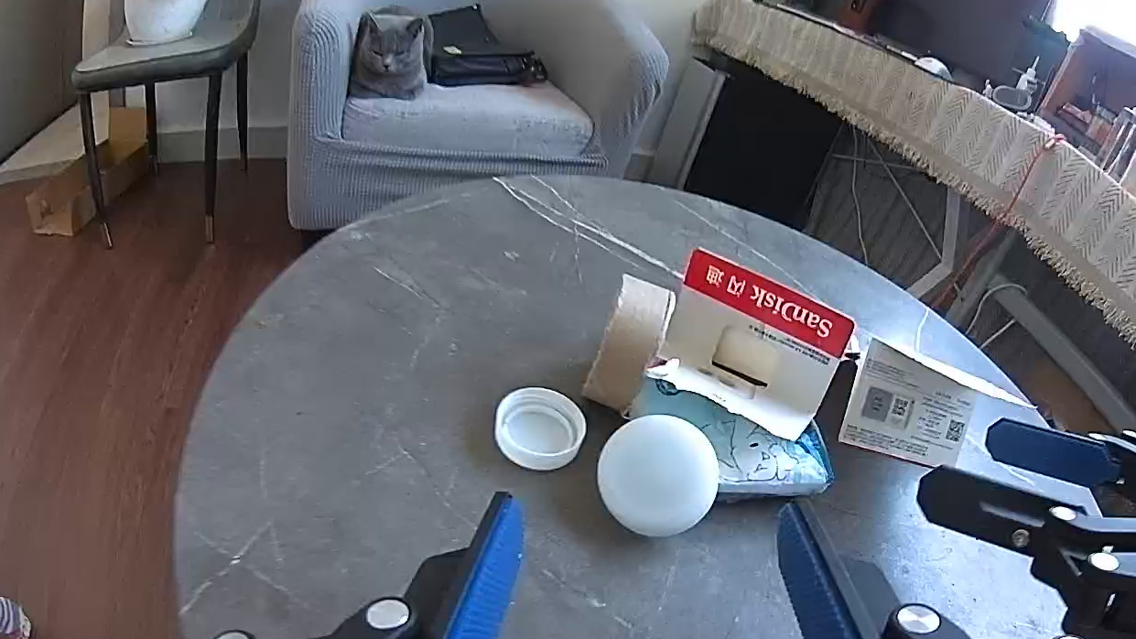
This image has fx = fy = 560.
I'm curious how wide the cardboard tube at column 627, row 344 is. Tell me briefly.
Looks like 1.9 centimeters.
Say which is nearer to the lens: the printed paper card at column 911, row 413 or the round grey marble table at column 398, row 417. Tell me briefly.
It looks like the round grey marble table is nearer.
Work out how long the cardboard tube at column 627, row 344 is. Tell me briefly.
4.7 centimeters.
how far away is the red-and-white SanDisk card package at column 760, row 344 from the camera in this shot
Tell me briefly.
Roughly 22.9 centimeters.
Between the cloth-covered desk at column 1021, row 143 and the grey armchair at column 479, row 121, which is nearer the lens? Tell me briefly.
Looks like the cloth-covered desk.
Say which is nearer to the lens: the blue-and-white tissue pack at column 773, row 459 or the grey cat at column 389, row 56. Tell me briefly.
Closer: the blue-and-white tissue pack
